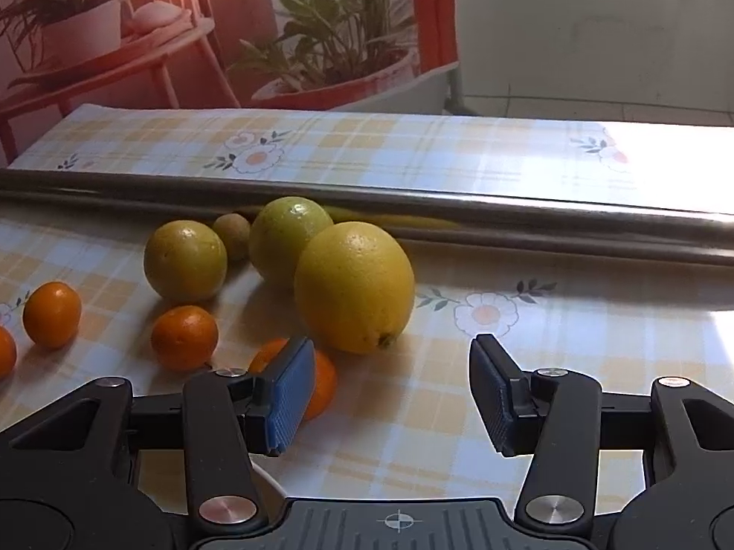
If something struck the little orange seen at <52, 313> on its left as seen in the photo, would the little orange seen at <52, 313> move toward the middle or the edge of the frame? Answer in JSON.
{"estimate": "the middle"}
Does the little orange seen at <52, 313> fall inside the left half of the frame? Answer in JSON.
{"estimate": "yes"}
